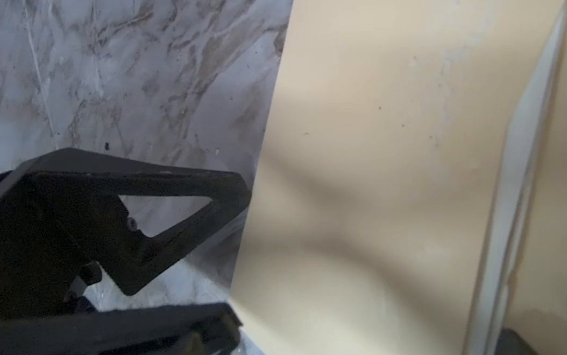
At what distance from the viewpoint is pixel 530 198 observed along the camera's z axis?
0.277ft

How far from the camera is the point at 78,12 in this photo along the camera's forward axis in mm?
305

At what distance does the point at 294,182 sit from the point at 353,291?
0.145 feet

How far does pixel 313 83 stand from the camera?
13.5 cm

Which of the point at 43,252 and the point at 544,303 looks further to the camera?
the point at 43,252

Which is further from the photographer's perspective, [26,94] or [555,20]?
[26,94]

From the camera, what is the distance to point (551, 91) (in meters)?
0.08

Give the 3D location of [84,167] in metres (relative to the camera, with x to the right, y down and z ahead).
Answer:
(-0.076, -0.005, 0.160)

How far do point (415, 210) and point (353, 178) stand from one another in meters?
0.03

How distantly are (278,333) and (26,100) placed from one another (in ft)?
1.23

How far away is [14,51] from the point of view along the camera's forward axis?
433 millimetres

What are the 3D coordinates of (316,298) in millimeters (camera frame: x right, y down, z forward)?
(13, 41, 138)

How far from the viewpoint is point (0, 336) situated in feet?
0.34

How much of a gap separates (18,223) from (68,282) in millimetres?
31

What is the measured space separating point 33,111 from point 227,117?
0.975 feet

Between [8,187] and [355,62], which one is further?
[8,187]

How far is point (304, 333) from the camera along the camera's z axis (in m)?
0.14

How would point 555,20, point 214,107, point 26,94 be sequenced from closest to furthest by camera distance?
point 555,20 → point 214,107 → point 26,94

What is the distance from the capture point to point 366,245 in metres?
0.12

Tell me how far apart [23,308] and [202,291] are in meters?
0.07

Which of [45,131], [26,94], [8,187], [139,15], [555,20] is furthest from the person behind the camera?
[26,94]

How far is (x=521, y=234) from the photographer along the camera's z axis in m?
0.09

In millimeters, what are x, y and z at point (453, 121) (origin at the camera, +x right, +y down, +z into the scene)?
(50, -15, 98)
